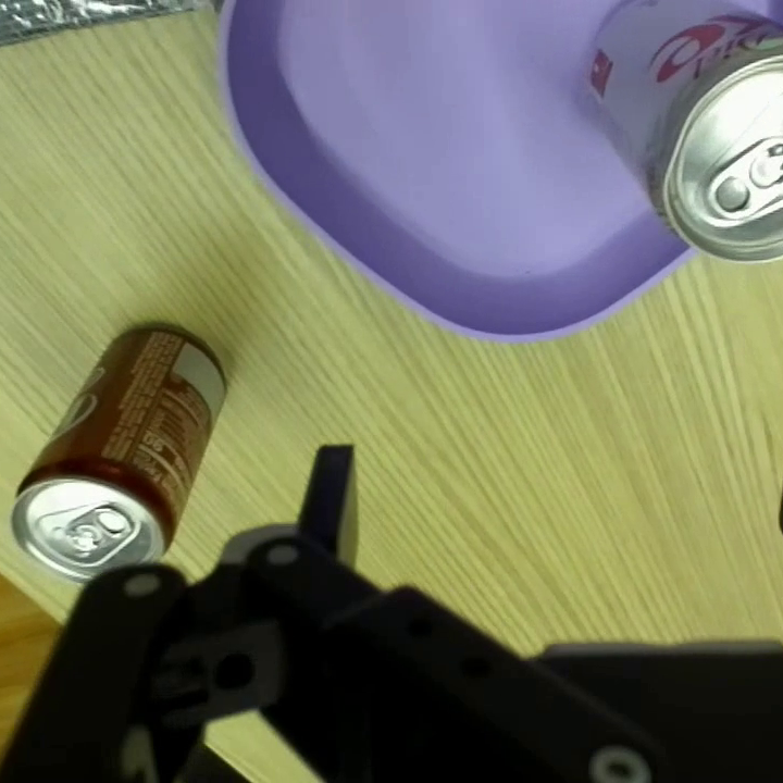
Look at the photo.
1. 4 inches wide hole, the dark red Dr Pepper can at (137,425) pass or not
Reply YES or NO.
YES
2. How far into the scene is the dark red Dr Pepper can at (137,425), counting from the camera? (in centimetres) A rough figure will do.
30
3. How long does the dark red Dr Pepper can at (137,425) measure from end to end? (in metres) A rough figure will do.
0.11
